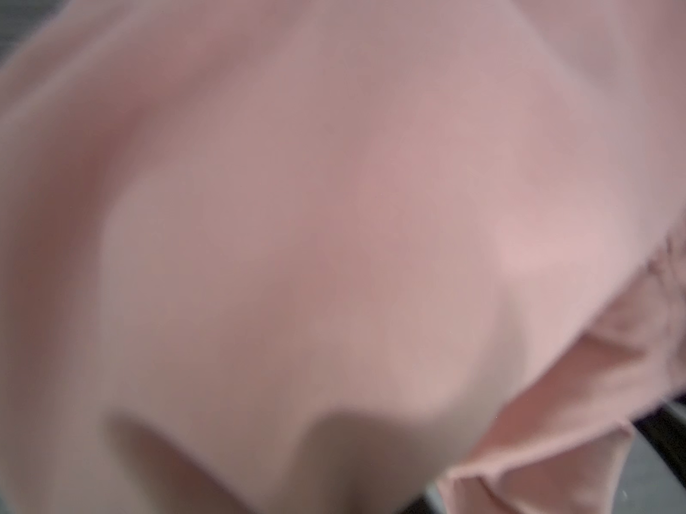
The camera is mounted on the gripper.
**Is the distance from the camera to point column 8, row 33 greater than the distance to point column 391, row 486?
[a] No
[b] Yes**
b

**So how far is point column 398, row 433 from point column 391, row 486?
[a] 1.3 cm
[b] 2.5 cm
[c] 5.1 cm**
c

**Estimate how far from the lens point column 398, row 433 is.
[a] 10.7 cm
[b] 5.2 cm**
a

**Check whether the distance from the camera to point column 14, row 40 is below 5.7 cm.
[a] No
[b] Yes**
a

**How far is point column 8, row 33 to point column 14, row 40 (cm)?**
0.4 cm

